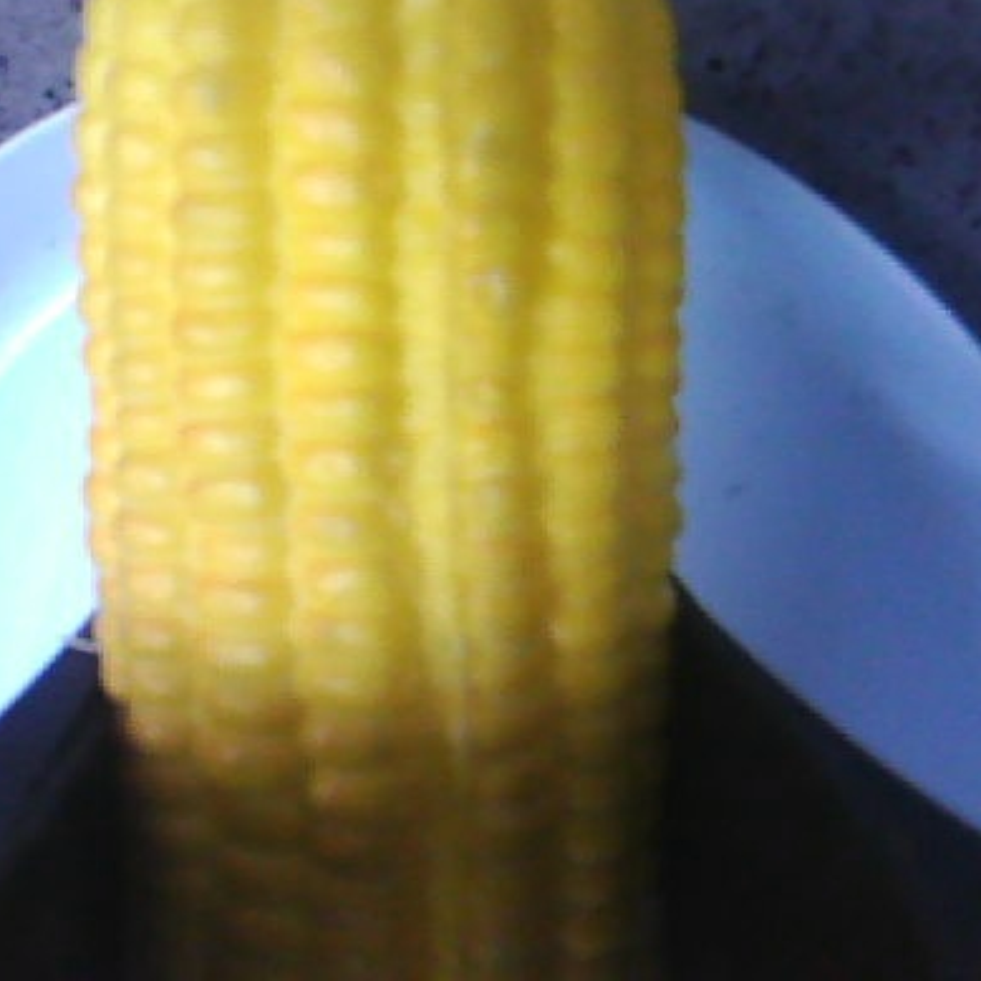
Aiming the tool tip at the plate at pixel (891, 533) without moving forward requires 57 millimetres to the right and 0 millimetres up.
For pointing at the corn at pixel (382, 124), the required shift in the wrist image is up.
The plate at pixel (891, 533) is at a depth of 144 millimetres.
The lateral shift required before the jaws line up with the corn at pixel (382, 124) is 2 millimetres to the left.
